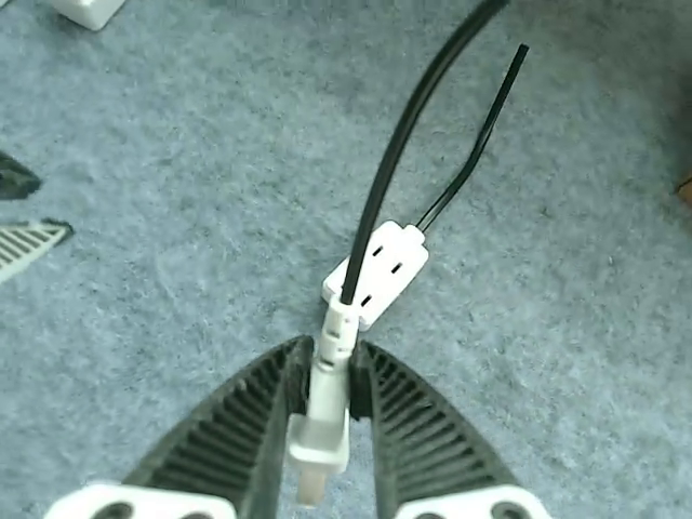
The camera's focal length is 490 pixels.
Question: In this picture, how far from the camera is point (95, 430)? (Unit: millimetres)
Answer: 211 mm.

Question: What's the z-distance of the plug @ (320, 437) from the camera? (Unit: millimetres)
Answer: It's about 116 mm away.

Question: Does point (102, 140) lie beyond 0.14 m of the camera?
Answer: Yes

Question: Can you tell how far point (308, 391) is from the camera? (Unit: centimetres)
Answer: The camera is 11.4 cm from point (308, 391).

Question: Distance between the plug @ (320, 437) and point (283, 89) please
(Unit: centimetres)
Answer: It comes to 21.5 cm.

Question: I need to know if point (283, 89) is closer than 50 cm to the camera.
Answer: Yes

